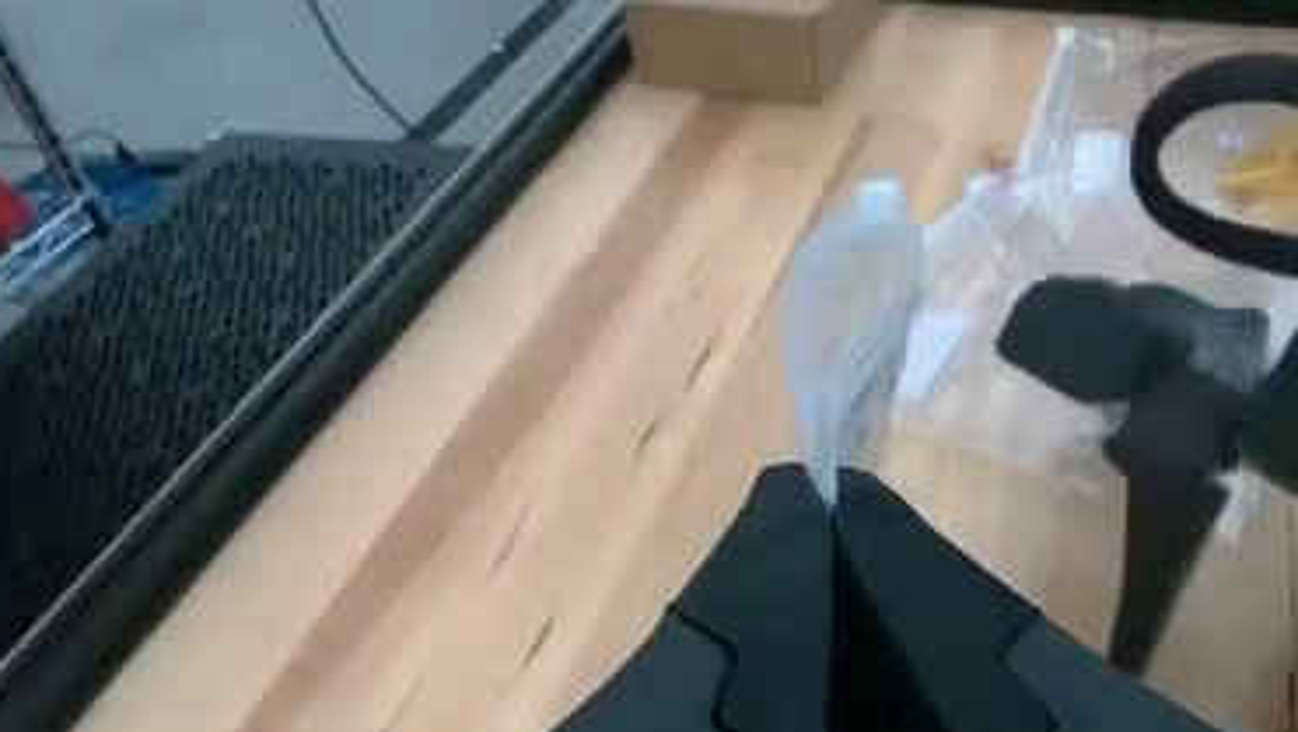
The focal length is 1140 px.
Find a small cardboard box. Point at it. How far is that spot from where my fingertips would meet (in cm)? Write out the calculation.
Where the fingertips would meet: pixel (824, 532), depth ≈ 11.0 cm
Small cardboard box: pixel (753, 8), depth ≈ 55.8 cm
Ahead = object depth − fingertip depth = 55.8 − 11.0 = 44.8 cm
Right of the fingertips ≈ 0.7 cm
Down from the fingertips ≈ -17.9 cm
Distance = √(ahead² + right² + down²) = √(44.8² + 0.7² + (-17.9)²) = 48.2 cm
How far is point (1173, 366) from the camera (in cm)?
28.1
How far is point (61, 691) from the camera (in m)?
0.343
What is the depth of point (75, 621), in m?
0.354
